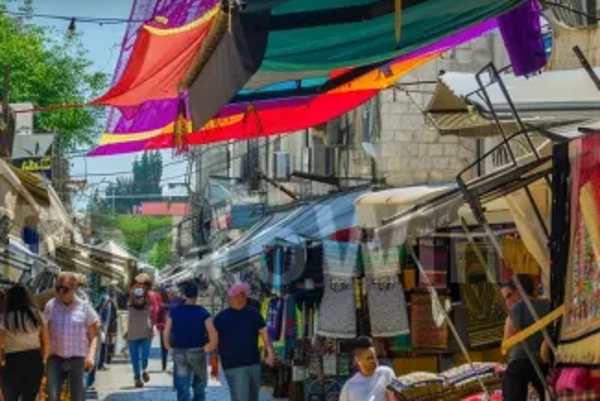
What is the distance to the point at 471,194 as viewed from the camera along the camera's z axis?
8991 millimetres

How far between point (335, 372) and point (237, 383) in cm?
129

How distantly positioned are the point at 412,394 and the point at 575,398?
5.00 metres

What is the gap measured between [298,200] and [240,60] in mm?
19497

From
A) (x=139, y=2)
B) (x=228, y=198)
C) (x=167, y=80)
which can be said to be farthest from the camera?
(x=228, y=198)

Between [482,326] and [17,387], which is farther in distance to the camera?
[482,326]

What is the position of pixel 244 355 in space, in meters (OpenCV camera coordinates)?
(-0.61, 1.72, 15.44)

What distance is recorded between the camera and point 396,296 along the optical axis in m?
15.7

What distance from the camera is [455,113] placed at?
10199 mm

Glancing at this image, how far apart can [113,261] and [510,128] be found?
19805 millimetres

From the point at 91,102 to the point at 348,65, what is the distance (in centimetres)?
282

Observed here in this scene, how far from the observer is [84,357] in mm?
14175

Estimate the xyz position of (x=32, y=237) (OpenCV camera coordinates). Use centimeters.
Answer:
(-335, 46, 1746)

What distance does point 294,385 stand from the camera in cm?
1705

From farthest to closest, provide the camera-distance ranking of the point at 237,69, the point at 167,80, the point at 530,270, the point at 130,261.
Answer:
the point at 130,261 → the point at 530,270 → the point at 167,80 → the point at 237,69

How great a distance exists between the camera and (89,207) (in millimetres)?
69283

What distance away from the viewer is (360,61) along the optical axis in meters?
8.11

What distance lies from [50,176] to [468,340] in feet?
55.0

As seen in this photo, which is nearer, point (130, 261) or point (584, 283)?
point (584, 283)

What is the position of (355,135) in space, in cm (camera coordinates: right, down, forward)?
(114, -133, 2908)

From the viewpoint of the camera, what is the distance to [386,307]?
1571cm

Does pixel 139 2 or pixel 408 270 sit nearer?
pixel 139 2

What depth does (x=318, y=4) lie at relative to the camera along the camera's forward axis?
22.9ft
